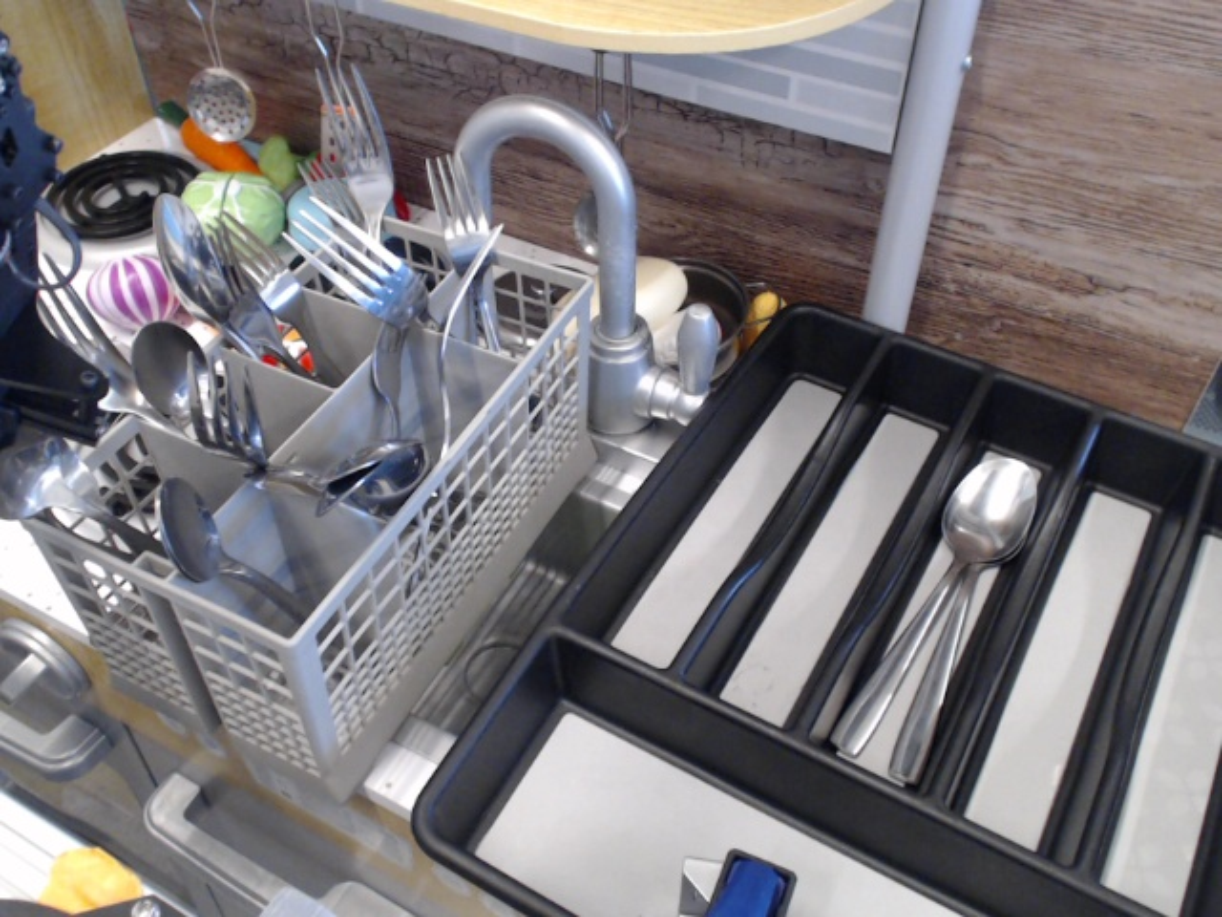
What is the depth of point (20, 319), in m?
0.383
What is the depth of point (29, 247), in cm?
37.5
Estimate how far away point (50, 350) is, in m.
0.380
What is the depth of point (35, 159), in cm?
33.3
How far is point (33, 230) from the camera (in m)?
0.373
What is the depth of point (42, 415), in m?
0.386
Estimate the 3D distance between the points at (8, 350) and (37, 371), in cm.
1.2
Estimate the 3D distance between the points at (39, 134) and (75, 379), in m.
0.082
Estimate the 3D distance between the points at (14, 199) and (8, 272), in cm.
4.4
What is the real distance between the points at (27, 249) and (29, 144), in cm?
5.8
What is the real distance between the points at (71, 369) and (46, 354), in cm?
1.0
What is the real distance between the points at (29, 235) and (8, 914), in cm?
21.4
